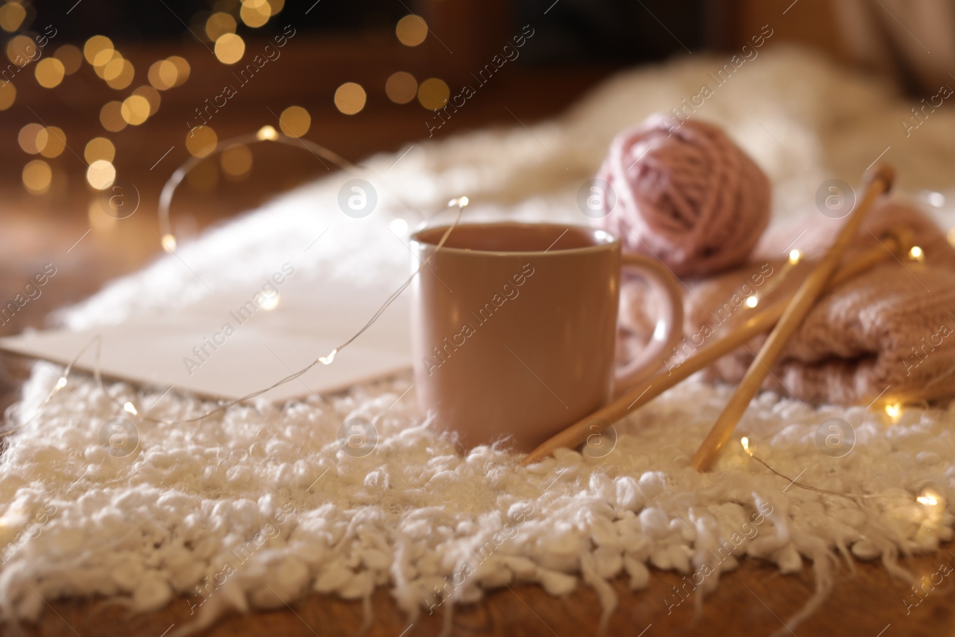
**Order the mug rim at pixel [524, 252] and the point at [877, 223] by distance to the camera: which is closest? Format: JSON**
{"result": "mug rim at pixel [524, 252]"}

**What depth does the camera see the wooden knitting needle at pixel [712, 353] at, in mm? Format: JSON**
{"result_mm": 518}

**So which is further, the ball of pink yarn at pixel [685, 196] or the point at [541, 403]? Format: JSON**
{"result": "ball of pink yarn at pixel [685, 196]"}

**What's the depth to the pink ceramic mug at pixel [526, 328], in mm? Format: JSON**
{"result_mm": 470}

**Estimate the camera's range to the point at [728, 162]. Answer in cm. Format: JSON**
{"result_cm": 58.2}

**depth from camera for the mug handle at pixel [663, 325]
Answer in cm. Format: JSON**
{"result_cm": 53.0}

